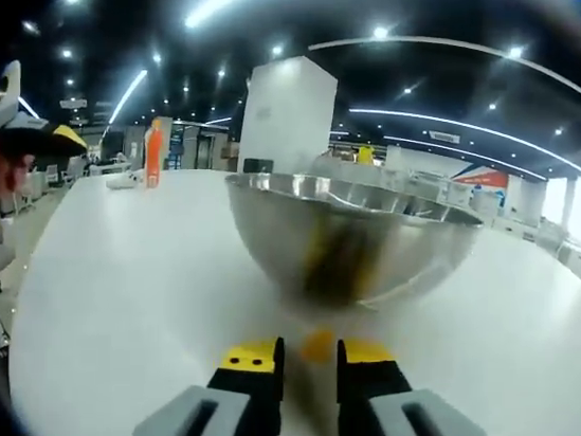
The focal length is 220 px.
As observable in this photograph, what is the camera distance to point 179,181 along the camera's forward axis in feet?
2.783

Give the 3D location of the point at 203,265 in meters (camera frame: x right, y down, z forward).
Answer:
(-0.090, 0.047, 0.215)

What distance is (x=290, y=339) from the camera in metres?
0.130

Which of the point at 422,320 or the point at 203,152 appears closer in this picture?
the point at 422,320

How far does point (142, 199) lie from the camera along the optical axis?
479mm

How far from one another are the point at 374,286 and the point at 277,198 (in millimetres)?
58

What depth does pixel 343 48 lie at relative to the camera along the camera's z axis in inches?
102.93

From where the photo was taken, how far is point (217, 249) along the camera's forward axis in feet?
0.842

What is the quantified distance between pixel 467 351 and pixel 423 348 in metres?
0.041

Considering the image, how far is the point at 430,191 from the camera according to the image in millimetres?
1911

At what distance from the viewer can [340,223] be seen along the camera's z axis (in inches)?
3.22

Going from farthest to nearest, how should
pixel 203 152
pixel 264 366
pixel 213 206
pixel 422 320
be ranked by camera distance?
1. pixel 203 152
2. pixel 213 206
3. pixel 422 320
4. pixel 264 366

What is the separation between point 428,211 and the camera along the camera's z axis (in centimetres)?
17.8

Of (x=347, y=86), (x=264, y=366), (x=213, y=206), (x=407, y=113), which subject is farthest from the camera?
(x=407, y=113)

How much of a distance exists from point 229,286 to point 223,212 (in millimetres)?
271

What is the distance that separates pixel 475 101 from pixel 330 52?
9.235 feet

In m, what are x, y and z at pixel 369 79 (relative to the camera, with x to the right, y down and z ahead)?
(1.409, -2.620, 3.417)

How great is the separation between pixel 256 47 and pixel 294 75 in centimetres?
88.5

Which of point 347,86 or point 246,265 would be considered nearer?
point 246,265

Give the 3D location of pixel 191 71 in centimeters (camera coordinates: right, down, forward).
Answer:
(-204.8, -295.1, 345.6)

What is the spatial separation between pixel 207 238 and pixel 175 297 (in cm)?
13.8

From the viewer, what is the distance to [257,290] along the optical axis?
0.185 metres

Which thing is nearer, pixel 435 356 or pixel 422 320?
pixel 435 356
